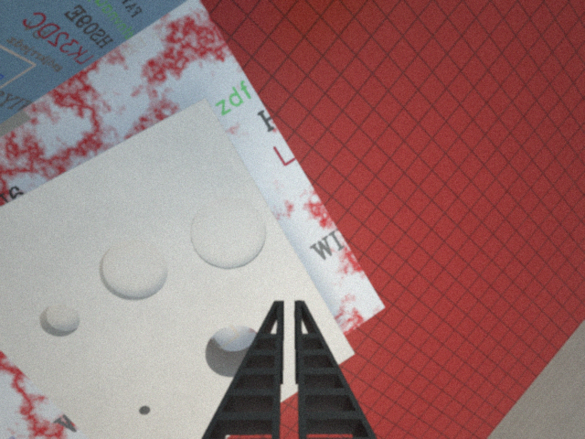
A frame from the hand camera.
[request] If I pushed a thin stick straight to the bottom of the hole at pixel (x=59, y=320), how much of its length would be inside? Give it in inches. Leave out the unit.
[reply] 0.2
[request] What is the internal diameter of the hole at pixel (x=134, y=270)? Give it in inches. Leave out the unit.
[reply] 1.5
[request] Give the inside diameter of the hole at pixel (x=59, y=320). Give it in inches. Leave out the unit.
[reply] 0.8
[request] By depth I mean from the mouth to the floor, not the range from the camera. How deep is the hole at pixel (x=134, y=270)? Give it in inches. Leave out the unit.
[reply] 0.2
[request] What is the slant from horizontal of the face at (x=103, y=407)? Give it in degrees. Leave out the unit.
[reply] 0
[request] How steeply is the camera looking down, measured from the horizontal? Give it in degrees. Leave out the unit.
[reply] 75
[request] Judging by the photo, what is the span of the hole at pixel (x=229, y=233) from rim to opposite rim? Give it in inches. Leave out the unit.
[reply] 1.8
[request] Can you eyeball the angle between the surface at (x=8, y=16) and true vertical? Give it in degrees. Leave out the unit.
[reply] 0
